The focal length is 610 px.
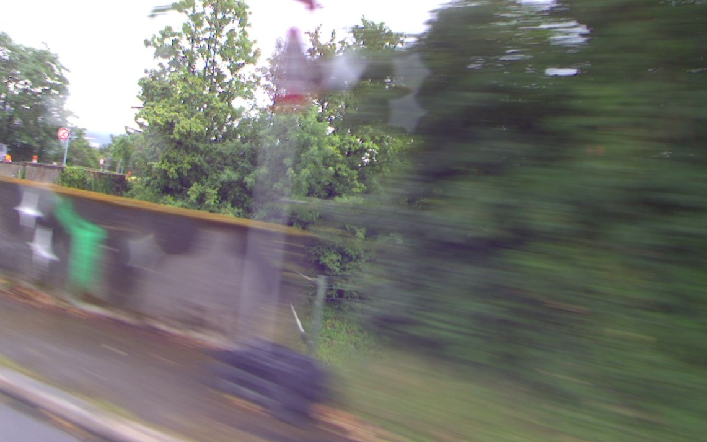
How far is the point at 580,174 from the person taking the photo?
4775mm

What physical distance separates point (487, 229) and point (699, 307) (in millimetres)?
1487

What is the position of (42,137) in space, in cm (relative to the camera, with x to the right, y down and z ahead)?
(-2471, -638, 4572)

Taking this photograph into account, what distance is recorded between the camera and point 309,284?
5.37 metres

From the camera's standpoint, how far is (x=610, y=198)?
448 centimetres

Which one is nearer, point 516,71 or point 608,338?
point 608,338

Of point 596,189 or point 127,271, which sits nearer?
point 596,189

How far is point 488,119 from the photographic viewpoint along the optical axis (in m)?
5.12

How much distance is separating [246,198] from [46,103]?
24071 mm

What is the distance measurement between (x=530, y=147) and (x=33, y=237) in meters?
4.96

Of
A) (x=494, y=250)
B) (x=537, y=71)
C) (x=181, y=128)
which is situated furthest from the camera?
(x=181, y=128)

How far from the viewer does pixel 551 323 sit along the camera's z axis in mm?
4775

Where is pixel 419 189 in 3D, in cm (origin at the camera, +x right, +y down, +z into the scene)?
(58, -28, 566)

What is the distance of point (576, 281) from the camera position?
188 inches

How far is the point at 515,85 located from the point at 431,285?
5.80 feet

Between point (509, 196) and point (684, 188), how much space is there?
1.13m

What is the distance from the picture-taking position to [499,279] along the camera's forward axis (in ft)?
16.3

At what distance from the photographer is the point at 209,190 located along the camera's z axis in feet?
95.1

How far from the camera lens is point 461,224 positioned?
170 inches

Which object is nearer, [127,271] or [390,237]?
[127,271]

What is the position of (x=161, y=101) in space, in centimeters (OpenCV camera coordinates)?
(-962, -574, 2947)

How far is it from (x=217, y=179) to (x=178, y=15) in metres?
26.5

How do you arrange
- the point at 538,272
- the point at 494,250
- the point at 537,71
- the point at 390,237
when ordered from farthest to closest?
1. the point at 390,237
2. the point at 494,250
3. the point at 537,71
4. the point at 538,272
